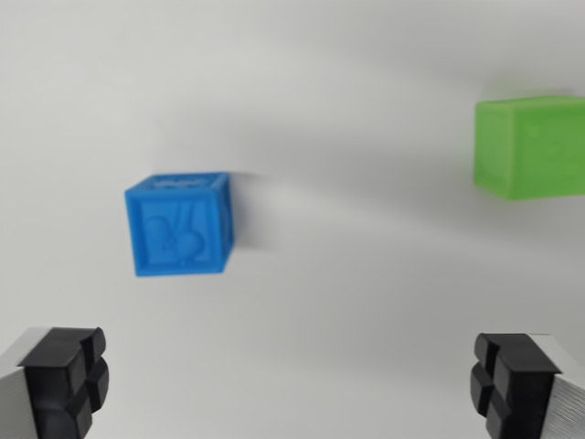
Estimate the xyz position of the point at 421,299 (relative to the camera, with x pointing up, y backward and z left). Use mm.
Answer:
(-57, -340, -89)

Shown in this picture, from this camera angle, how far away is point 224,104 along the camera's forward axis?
0.306m

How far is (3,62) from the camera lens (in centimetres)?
29.9

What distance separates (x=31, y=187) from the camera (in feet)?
1.050

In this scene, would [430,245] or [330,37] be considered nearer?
[330,37]

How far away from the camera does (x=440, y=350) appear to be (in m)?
0.350

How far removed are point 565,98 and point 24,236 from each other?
1.208ft

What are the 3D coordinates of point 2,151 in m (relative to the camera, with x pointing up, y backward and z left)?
(0.047, -0.314, 0.200)

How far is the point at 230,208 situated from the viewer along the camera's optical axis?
319mm

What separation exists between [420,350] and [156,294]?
7.89 inches

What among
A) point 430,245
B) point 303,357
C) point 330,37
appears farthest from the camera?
point 303,357

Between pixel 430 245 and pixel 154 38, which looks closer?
pixel 154 38

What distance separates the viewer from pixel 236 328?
347 mm

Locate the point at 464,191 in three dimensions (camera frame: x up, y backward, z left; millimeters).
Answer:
(20, -319, -113)

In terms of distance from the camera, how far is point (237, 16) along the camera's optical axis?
11.50 inches

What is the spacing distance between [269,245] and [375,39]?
15.4 centimetres

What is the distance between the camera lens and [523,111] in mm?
256

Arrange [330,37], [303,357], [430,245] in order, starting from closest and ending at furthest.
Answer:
1. [330,37]
2. [430,245]
3. [303,357]

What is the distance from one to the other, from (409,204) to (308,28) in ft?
0.439

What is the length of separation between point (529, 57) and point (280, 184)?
0.180 m

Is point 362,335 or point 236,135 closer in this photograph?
point 236,135

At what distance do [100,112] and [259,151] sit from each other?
0.351ft

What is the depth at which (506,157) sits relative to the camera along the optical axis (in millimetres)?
265
